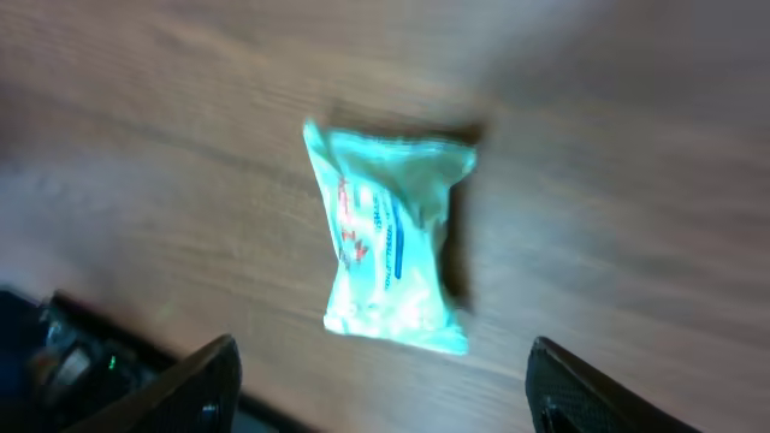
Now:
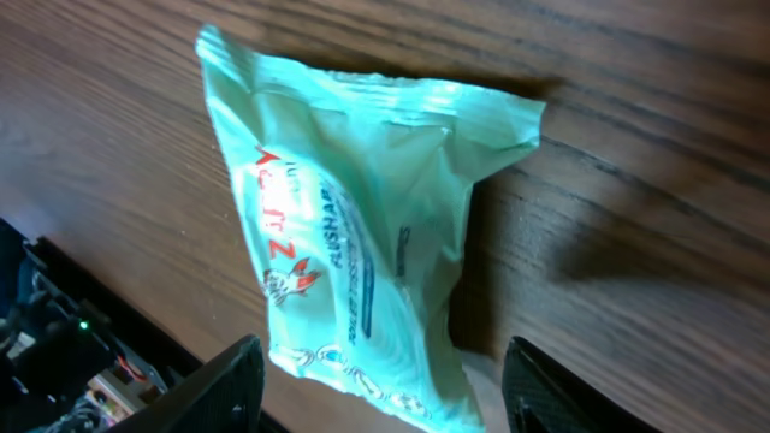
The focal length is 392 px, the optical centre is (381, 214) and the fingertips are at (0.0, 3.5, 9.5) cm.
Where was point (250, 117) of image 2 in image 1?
[334, 164]
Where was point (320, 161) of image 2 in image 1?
[373, 180]
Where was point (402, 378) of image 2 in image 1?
[420, 300]
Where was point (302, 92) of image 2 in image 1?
[360, 149]
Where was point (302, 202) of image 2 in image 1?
[361, 206]
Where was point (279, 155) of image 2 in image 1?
[350, 181]
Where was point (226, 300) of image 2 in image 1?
[265, 306]
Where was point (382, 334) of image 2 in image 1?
[408, 271]
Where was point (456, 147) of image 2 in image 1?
[440, 166]
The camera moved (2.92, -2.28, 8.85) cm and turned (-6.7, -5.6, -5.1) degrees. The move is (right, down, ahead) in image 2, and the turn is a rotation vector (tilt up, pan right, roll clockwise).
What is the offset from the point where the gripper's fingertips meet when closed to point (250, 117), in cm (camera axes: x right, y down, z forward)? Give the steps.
Same point in image 1: (334, 164)
Lens distortion: small
Corrected for the turn = (334, 164) rotated by (6.7, 5.6, 5.1) degrees = (379, 115)
Disparity in x = 379 - 250 = 129 px
Pixels from centre = 379 - 381 = -2 px
Depth = (focal length * move right - pixels from centre * move ahead) / disparity = (392 * 2.92 - (-2) * 8.85) / 129 = (1144.64 - (-17.7)) / 129 = 1162.34 / 129 = 9.0 cm
Right of the camera = (x - centre x) * depth / focal length = (250 - 381) * 9.0 / 392 = -3.0 cm
Down from the camera = (y - centre y) * depth / focal length = (117 - 214) * 9.0 / 392 = -2.2 cm
Offset = (right, down, depth) - fingertips = (-3.0, -2.2, 9.0) - (0.0, 3.5, 9.5) = (-3.0, -5.7, -0.5) cm
Between the fingers? no
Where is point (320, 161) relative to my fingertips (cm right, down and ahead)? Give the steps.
Same point in image 1: (373, 180)
Lens distortion: small
Corrected for the turn = (373, 180) rotated by (6.7, 5.6, 5.1) degrees = (417, 134)
Disparity in x = 417 - 320 = 97 px
Pixels from centre = 417 - 381 = 36 px
Depth = (focal length * move right - pixels from centre * move ahead) / disparity = (392 * 2.92 - 36 * 8.85) / 97 = (1144.64 - 318.6) / 97 = 826.04 / 97 = 8.5 cm
Right of the camera = (x - centre x) * depth / focal length = (320 - 381) * 8.5 / 392 = -1.3 cm
Down from the camera = (y - centre y) * depth / focal length = (161 - 214) * 8.5 / 392 = -1.1 cm
Offset = (right, down, depth) - fingertips = (-1.3, -1.1, 8.5) - (0.0, 3.5, 9.5) = (-1.3, -4.6, -1.0) cm
Between the fingers? no
